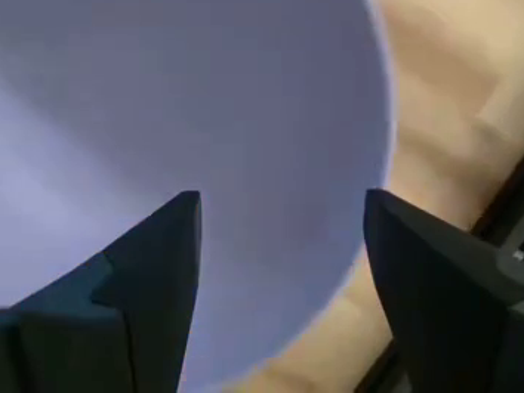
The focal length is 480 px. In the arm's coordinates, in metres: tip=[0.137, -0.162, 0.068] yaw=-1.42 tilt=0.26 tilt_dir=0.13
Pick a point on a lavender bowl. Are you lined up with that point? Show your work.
Lavender bowl: pixel (56, 83)
Where the gripper would land: (270, 156)
Error right in the image ≈ -0.081 m
Error up in the image ≈ 0.027 m
Image right, in the arm's axes = (cos(yaw), sin(yaw)) = (cos(-1.42), sin(-1.42)) = (0.150, -0.989)
Image up, in the arm's axes = (-sin(yaw), cos(yaw)) = (0.989, 0.150)
Move = error right · image right + error up · image up = -0.081 · (0.150, -0.989) + 0.027 · (0.989, 0.150) = (0.015, 0.084) m
New position = tip + move = (0.137, -0.162) + (0.015, 0.084) = (0.152, -0.078) m
Length of the move = √(0.015² + 0.084²) = 0.085 m
Lined up (within 0.02 m)? 0.085 ≥ 0.02, so no
